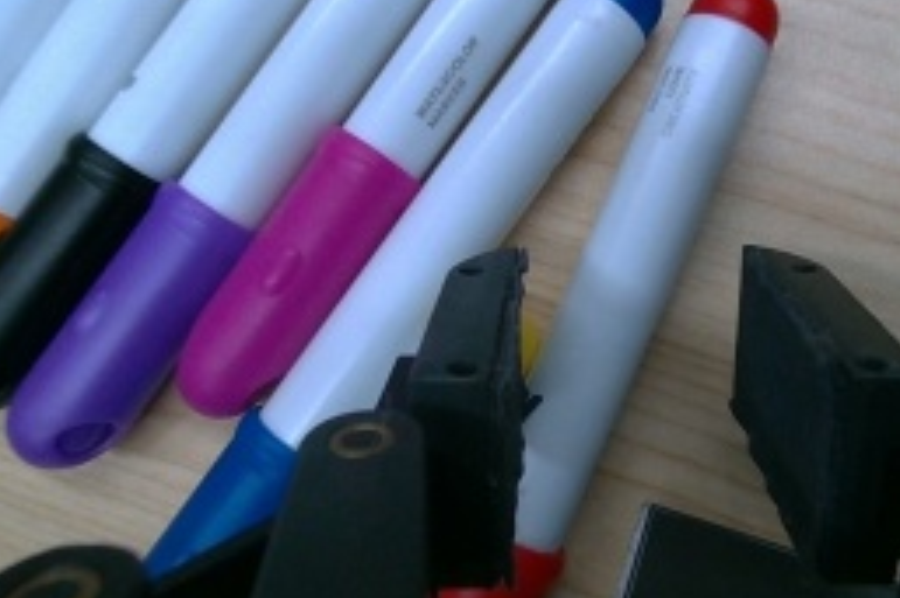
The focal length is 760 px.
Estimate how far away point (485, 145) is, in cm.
11.7
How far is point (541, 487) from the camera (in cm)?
10.8
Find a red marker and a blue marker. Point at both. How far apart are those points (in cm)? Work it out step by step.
Red marker: at (649, 239), depth ≈ 11.3 cm
Blue marker: at (492, 187), depth ≈ 11.7 cm
Offset across the image ≈ 2.5 cm
Depth offset = 11.7 − 11.3 = 0.4 cm
Distance = √(offset across the image² + depth offset²) = √(2.5² + 0.4²) = 2.5 cm
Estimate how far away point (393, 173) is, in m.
0.116
